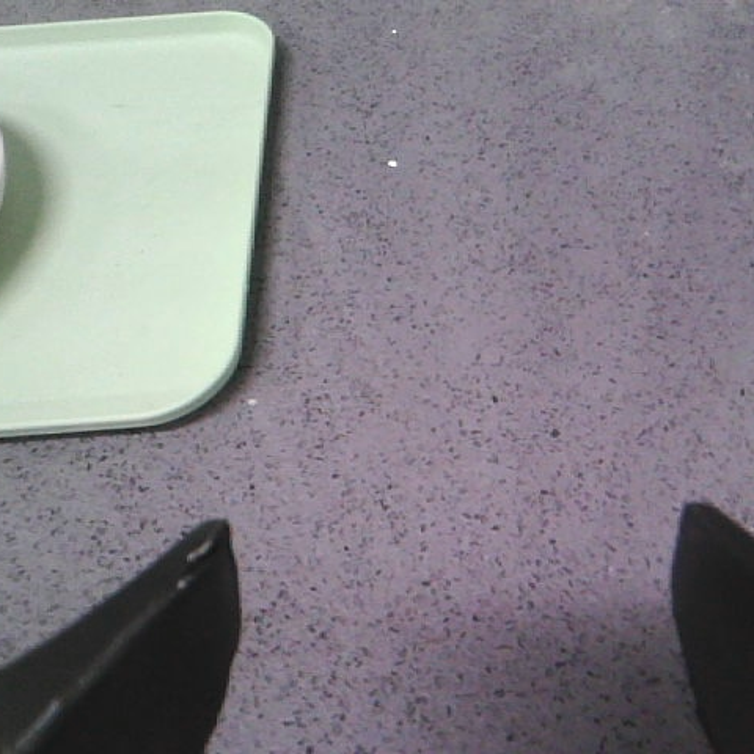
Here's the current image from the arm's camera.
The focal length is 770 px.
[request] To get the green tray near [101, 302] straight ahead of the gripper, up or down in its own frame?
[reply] Down
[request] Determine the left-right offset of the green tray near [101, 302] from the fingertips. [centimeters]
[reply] Left by 15.5 centimeters
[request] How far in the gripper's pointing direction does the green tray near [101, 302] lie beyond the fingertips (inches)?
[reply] ~8.8 inches
